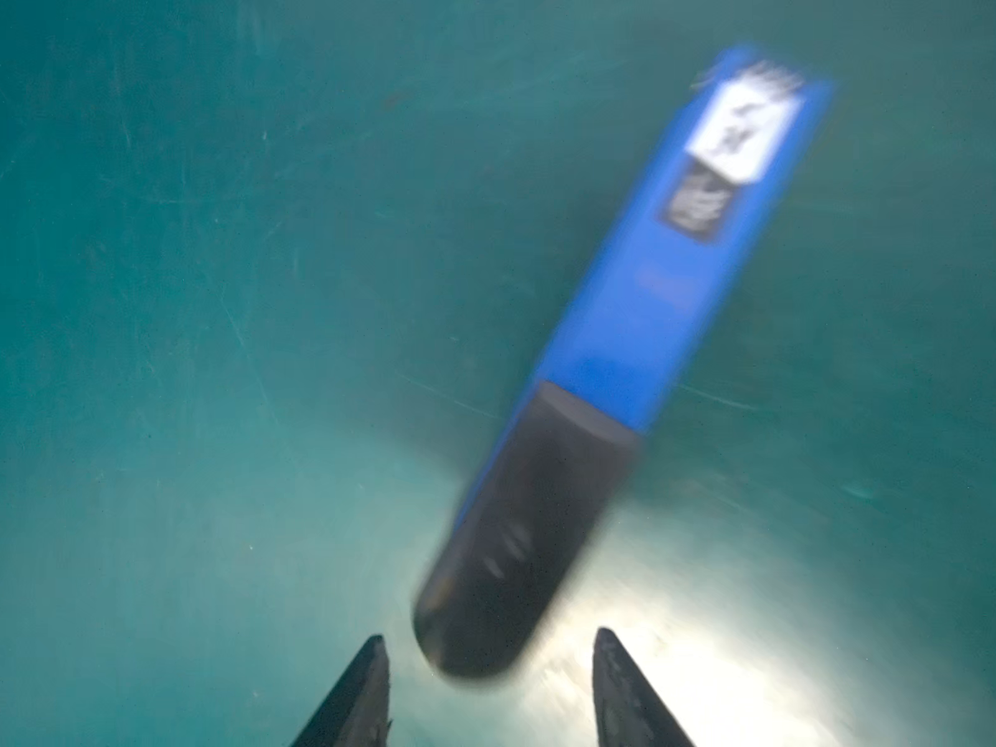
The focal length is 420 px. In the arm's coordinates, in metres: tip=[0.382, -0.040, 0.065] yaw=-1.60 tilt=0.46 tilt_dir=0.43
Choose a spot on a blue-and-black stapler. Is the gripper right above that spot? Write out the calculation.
Blue-and-black stapler: at (641, 291)
Spot straight below the gripper: (484, 634)
Gap right in the picture ~ 0.035 m
Gap up in the picture ~ 0.073 m
Picture right, in the arm's axes = (cos(yaw), sin(yaw)) = (cos(-1.60), sin(-1.60)) = (-0.029, -1.000)
Picture up, in the arm's axes = (-sin(yaw), cos(yaw)) = (1.000, -0.029)
Move = gap right * picture right + gap up * picture up = 0.035 * (-0.029, -1.000) + 0.073 * (1.000, -0.029) = (0.072, -0.037) m
Goal = tip + move = (0.382, -0.040) + (0.072, -0.037) = (0.454, -0.077) m
Distance to move = sqrt(0.072**2 + (-0.037)**2) = 0.081 m
Lined up (within 0.02 m)? 0.081 >= 0.02, so no
